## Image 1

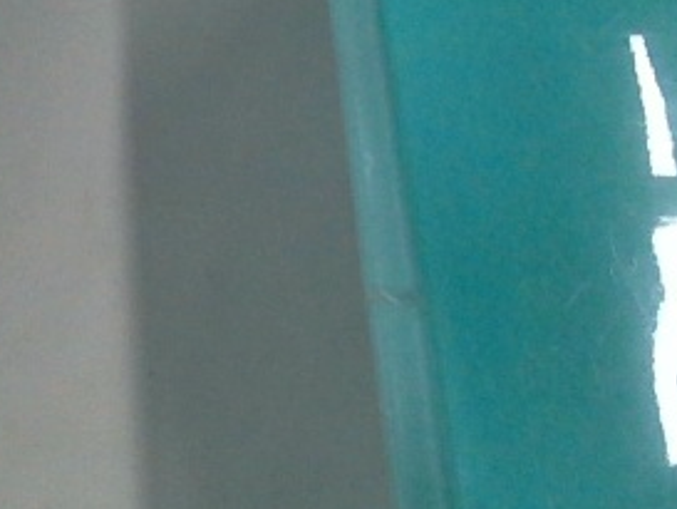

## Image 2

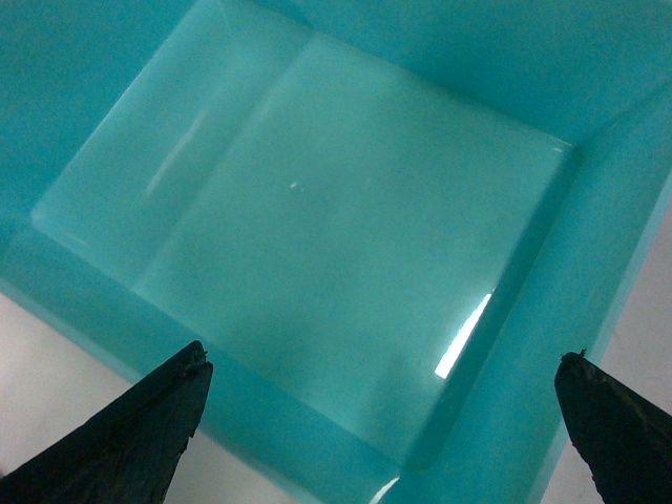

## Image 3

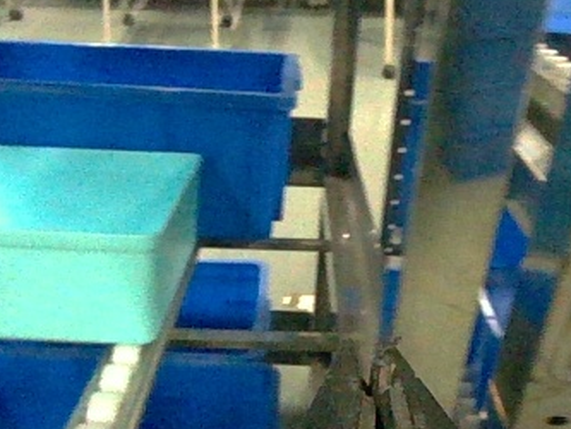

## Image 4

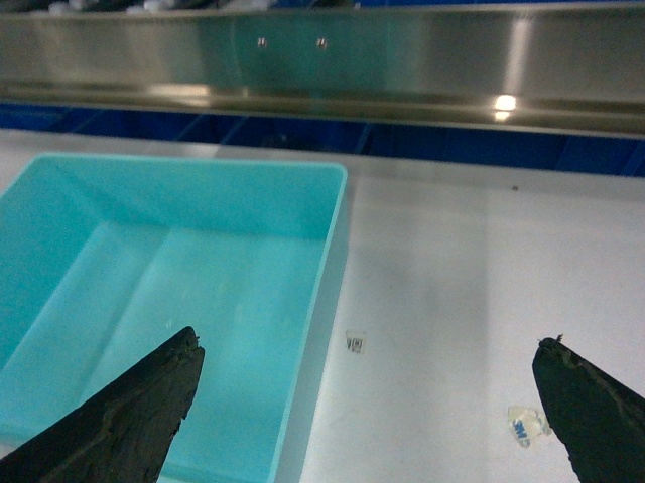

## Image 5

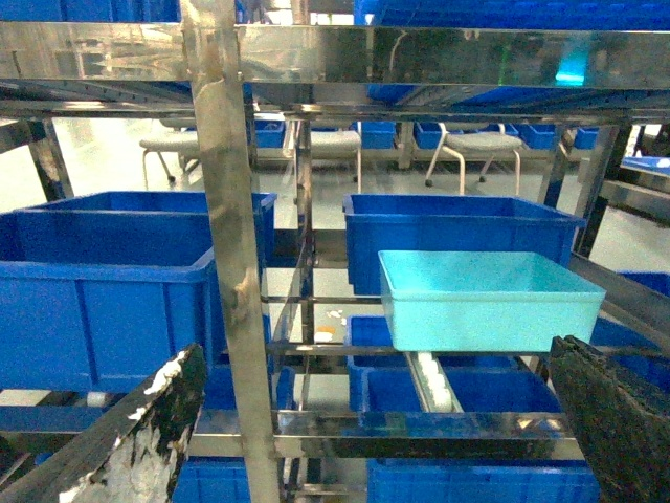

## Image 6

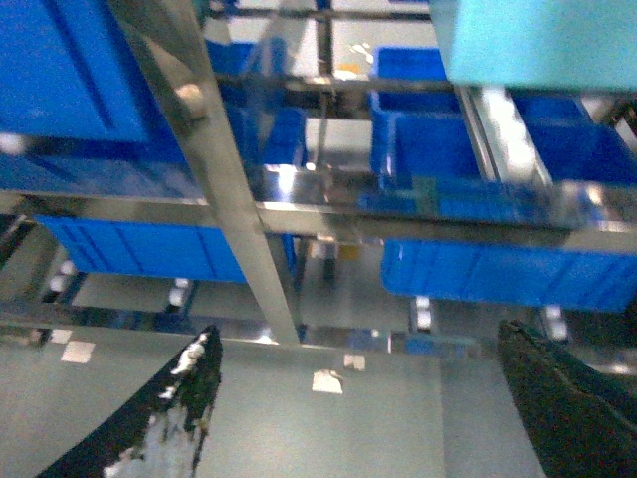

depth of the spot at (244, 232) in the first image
It's 7.4 inches away.

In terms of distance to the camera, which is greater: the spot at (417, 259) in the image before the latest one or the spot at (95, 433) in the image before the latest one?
That's the spot at (417, 259) in the image before the latest one.

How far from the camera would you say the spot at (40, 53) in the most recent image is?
The spot at (40, 53) in the most recent image sits about 10.8 inches away.

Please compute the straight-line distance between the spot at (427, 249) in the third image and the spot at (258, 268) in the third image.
36.2 inches or so.

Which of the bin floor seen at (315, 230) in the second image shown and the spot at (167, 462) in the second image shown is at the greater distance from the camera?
I think the bin floor seen at (315, 230) in the second image shown.

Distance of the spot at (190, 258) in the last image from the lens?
27.7 inches.

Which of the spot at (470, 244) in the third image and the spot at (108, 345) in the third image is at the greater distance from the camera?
I think the spot at (108, 345) in the third image.

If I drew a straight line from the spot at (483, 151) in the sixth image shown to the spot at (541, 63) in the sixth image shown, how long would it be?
Close to 4.1 inches.

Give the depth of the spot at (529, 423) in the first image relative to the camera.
Maybe 6.7 inches.

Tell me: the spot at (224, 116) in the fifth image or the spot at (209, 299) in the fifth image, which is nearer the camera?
Going with the spot at (224, 116) in the fifth image.

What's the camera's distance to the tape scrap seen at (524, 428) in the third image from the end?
It's roughly 11.8 inches from the lens.

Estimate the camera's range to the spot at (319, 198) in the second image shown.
It's about 10.4 inches away.

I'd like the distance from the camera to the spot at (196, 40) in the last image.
Maybe 7.4 inches.

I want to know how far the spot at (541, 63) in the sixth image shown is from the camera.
The spot at (541, 63) in the sixth image shown sits about 14.8 inches away.

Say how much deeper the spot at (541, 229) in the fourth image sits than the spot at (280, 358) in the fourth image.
2.4 inches more distance.

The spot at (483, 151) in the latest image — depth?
It's about 14.4 inches away.

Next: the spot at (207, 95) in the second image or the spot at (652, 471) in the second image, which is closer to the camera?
I'd say the spot at (652, 471) in the second image.

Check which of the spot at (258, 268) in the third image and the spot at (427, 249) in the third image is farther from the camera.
The spot at (258, 268) in the third image is further.

